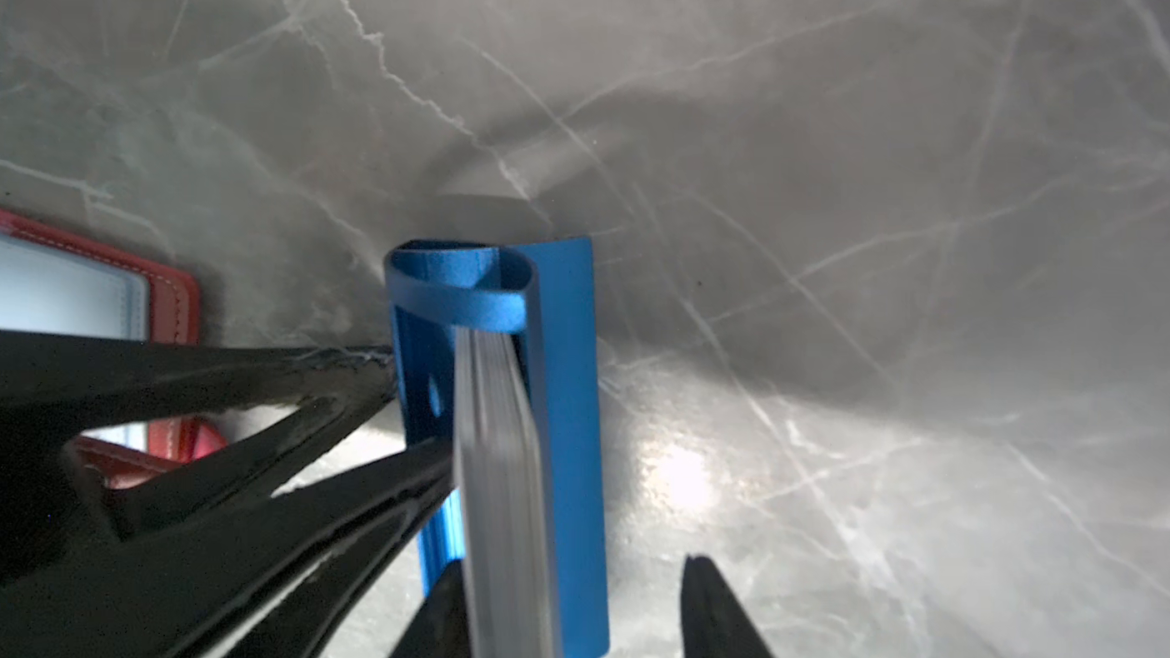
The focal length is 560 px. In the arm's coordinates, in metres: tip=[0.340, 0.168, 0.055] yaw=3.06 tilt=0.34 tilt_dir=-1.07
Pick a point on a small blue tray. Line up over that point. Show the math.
Small blue tray: at (567, 389)
Where the gripper would land: (567, 591)
Offset right in the picture ≈ -0.007 m
Offset up in the picture ≈ 0.020 m
Picture right, in the arm's axes = (cos(yaw), sin(yaw)) = (cos(3.06), sin(3.06)) = (-0.997, 0.082)
Picture up, in the arm's axes = (-sin(yaw), cos(yaw)) = (-0.082, -0.997)
Move = offset right * picture right + offset up * picture up = -0.007 * (-0.997, 0.082) + 0.020 * (-0.082, -0.997) = (0.005, -0.021) m
Target = tip + move = (0.340, 0.168) + (0.005, -0.021) = (0.345, 0.147) m
Length of the move = sqrt(0.005^2 + (-0.021)^2) = 0.022 m
Lined up already (within 0.02 m)? 0.022 >= 0.02, so no
